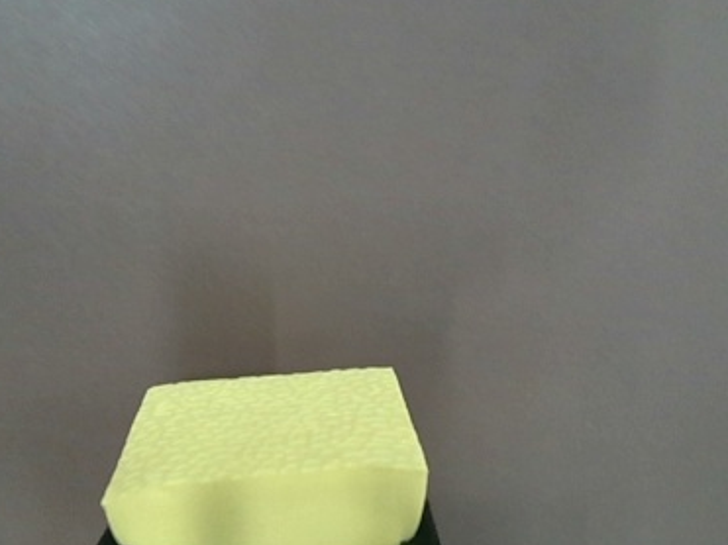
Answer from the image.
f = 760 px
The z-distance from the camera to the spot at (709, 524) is 242mm.
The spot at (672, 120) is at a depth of 218mm.
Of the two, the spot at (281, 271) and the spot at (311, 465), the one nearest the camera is the spot at (311, 465).
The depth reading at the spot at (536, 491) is 232mm.
